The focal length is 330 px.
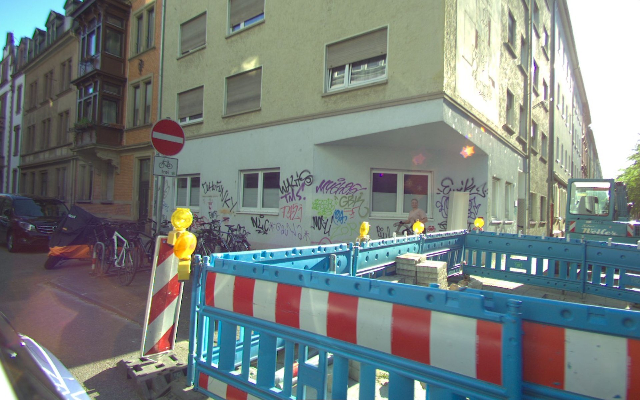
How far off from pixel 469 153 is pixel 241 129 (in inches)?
272

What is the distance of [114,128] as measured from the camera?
1541cm

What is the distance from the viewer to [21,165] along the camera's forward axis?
85.2 feet

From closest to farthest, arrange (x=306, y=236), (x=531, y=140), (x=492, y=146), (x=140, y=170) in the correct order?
(x=306, y=236) < (x=492, y=146) < (x=531, y=140) < (x=140, y=170)

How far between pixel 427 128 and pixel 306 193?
11.4ft

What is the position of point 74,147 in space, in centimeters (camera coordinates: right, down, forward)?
(-1389, -289, 1919)

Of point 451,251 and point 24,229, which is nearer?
point 451,251

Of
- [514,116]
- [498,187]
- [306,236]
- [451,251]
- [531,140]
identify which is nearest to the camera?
[451,251]

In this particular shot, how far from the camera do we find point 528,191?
45.2 ft

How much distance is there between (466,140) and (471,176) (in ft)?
4.94

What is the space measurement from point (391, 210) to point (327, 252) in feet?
7.13

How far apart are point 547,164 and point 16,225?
75.7ft

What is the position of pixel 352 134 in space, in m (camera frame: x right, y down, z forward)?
(0.93, -1.54, 8.26)

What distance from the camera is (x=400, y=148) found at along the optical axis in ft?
30.2

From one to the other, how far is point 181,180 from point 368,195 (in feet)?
27.0

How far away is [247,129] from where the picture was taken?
10533mm

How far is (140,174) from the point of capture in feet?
49.2

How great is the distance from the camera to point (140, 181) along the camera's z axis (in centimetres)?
1499

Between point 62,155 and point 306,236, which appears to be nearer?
point 306,236

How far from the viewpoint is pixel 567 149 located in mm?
25186

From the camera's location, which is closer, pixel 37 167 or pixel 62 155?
pixel 62 155

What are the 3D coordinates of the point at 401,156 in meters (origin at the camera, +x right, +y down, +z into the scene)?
(2.40, -1.14, 9.26)

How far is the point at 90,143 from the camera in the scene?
1533 centimetres
